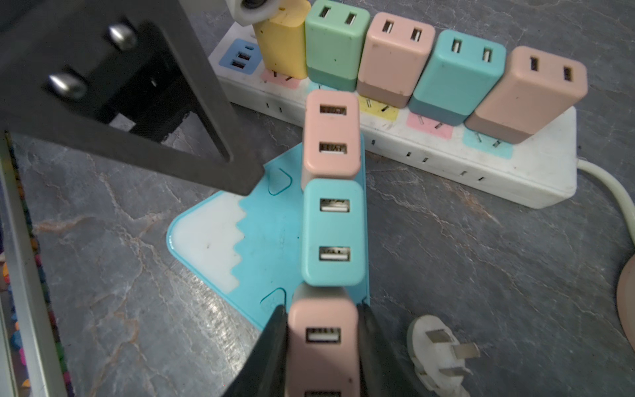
Q1. where is the white plug @ (437, 353) relative to the white power strip @ (528, 172) in camera left/right, up/down, forward/back terms? Answer in millimeters. A rough figure will do. Positive means left and down and forward. Answer in JSON.
A1. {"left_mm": 77, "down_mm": 100, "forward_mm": -26}

Q2. The teal plug @ (464, 70) wider than 60mm? Answer in JSON.
A2. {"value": false}

Q3. In the image, going from the teal plug @ (464, 70) to the white plug @ (437, 353), is the direction up or down? Answer in JSON.
A3. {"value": "down"}

